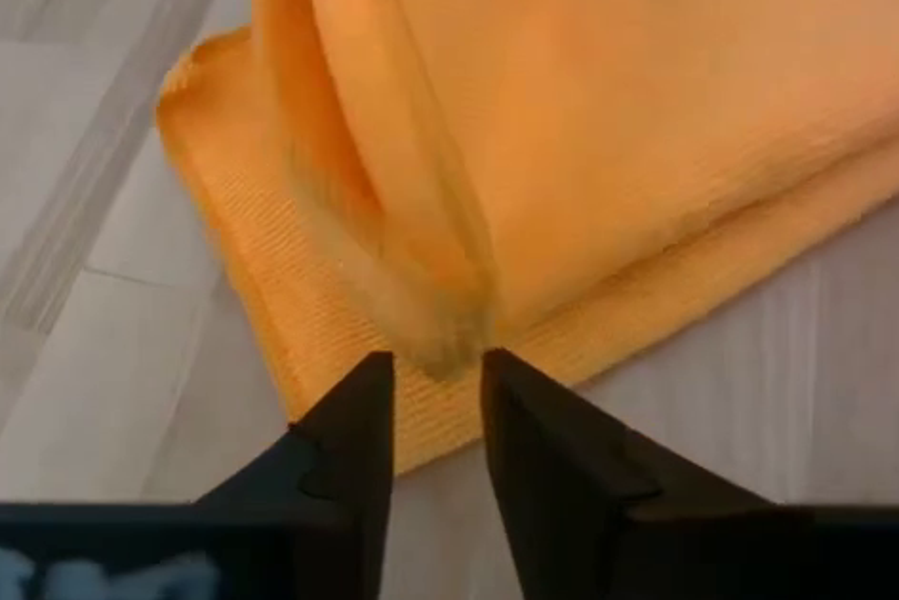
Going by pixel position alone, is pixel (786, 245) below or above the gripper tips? above
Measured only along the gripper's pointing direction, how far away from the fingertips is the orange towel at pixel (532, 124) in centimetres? 5.1
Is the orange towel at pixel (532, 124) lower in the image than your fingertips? no
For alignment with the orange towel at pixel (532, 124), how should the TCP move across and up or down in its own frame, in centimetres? right: 2.5, then up: 3.7
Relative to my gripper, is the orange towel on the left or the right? right
